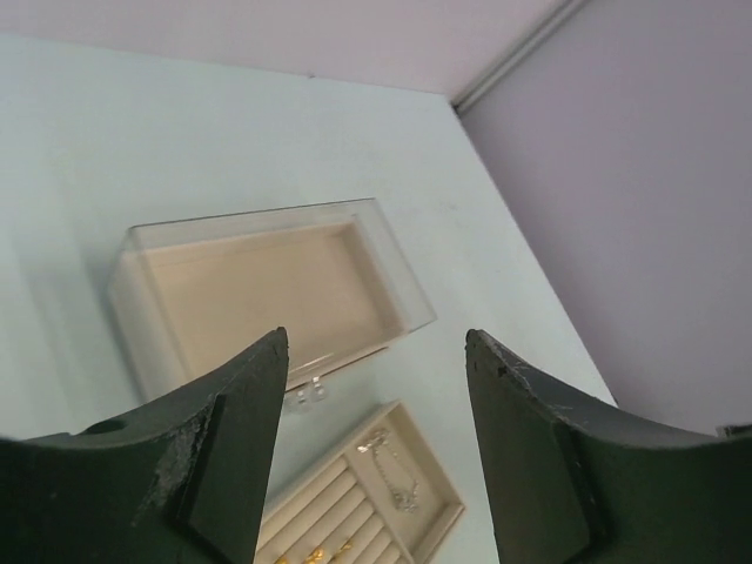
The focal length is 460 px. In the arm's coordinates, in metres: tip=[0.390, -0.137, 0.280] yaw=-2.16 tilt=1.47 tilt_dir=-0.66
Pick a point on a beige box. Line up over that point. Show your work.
Beige box: pixel (341, 510)
Where the gripper would land: (162, 471)
Gap right in the picture ≈ 0.149 m
Gap up in the picture ≈ -0.016 m
Picture right, in the arm's axes = (cos(yaw), sin(yaw)) = (cos(-2.16), sin(-2.16)) = (-0.556, -0.831)
Picture up, in the arm's axes = (-sin(yaw), cos(yaw)) = (0.831, -0.556)
Move = gap right × picture right + gap up × picture up = 0.149 × (-0.556, -0.831) + (-0.016) × (0.831, -0.556) = (-0.096, -0.115) m
Goal = tip + move = (0.390, -0.137) + (-0.096, -0.115) = (0.294, -0.252) m
Distance to move = √((-0.096)² + (-0.115)²) = 0.150 m
Lined up before moving (within 0.02 m)? 0.150 ≥ 0.02, so no
